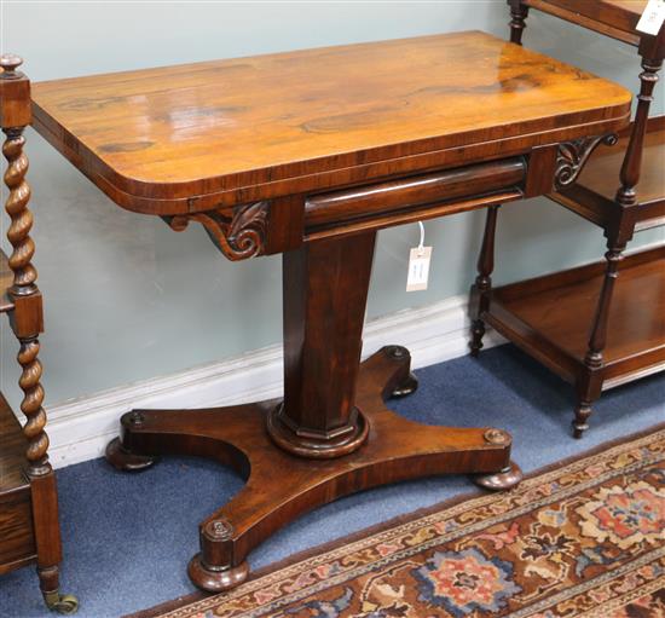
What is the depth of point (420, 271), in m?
2.107
